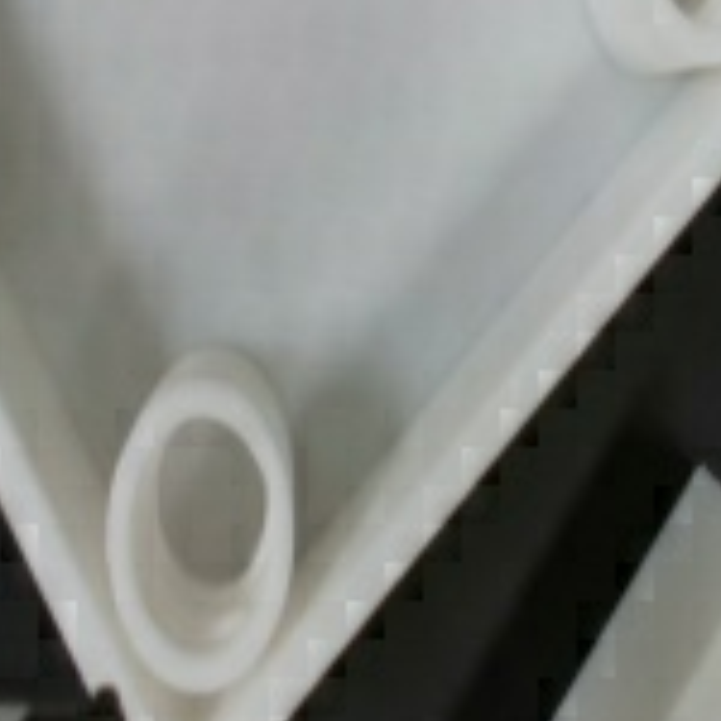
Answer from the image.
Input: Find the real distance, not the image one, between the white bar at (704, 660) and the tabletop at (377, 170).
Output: I get 3.5 inches.
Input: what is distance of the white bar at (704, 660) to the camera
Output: It's roughly 6.0 inches from the lens.
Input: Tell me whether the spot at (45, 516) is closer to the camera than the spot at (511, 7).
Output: yes
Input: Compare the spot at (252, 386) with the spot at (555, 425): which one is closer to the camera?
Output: The spot at (252, 386) is closer.
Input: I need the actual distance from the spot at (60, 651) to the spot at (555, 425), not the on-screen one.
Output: I get 4.4 inches.
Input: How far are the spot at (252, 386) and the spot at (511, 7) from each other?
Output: It comes to 2.8 inches.
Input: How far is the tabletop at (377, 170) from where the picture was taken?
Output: That's 6.3 inches.
